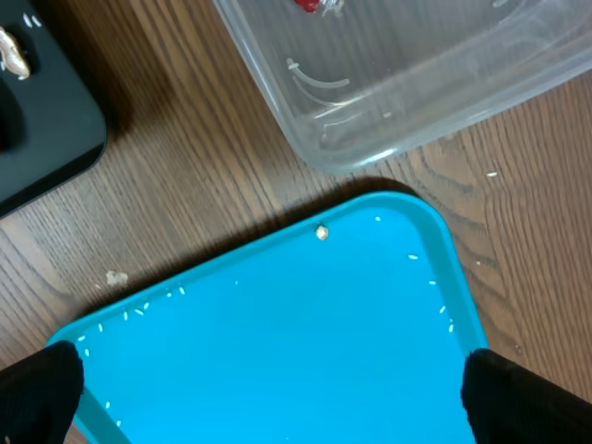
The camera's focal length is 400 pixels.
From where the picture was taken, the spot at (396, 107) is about 9.8 inches away.
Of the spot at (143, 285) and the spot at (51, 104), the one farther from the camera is the spot at (143, 285).
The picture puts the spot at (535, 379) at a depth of 3.1 inches.
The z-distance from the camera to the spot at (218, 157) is 9.9 inches.
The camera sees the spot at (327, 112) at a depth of 9.7 inches.
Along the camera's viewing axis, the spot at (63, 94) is 9.0 inches out.
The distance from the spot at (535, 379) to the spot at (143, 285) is 9.8 inches.
